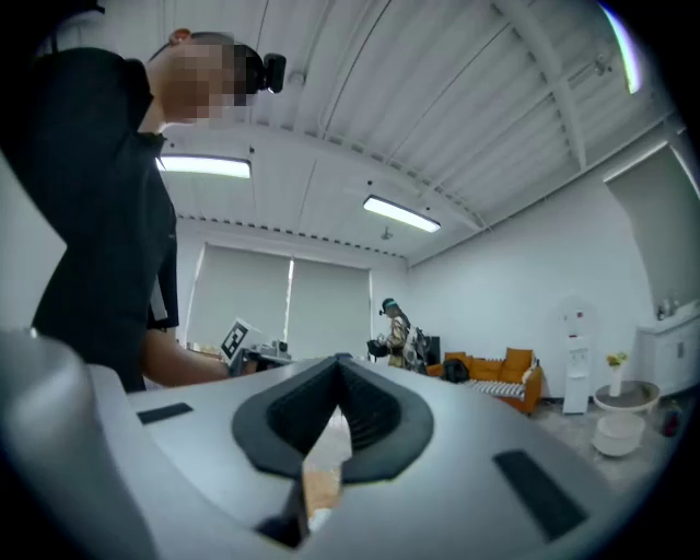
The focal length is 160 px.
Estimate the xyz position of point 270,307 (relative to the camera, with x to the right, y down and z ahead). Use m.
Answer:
(-1.377, 0.567, 2.959)

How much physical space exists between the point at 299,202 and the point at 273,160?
2.559 feet

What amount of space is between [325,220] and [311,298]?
1544 millimetres

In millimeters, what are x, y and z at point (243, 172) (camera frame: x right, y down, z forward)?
(-1006, -1065, 1345)

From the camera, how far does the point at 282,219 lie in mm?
2701

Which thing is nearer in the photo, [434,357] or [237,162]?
[237,162]

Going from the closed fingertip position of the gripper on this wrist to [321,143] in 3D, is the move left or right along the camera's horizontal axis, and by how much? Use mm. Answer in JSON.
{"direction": "left", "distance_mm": 216}

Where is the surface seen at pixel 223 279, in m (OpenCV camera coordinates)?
(-2.249, 0.028, 2.713)

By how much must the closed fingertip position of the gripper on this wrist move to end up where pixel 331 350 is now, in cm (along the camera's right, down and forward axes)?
(-22.4, 140.4, 304.3)

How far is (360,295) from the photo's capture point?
144.59 inches

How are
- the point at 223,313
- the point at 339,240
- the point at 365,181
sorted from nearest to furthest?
the point at 365,181
the point at 223,313
the point at 339,240

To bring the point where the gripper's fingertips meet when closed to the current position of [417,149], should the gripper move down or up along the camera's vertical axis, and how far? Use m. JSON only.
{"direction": "up", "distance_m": 1.440}

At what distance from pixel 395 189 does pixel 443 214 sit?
1035 mm

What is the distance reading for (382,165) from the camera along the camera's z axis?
5.344 feet

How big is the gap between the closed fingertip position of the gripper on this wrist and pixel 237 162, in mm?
1890

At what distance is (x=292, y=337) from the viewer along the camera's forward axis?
298.4 cm

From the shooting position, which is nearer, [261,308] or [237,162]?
[237,162]

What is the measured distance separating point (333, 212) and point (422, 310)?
2.842m

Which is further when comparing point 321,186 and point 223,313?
point 223,313

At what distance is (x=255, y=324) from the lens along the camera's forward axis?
9.108 feet

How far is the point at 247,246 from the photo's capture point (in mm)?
2931

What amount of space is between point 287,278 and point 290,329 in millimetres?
1009

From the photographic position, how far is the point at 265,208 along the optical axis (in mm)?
2415

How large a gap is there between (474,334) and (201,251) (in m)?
5.213

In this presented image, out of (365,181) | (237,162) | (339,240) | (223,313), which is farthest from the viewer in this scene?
(339,240)

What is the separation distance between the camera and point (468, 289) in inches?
101.91

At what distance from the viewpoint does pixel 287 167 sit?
1721 millimetres
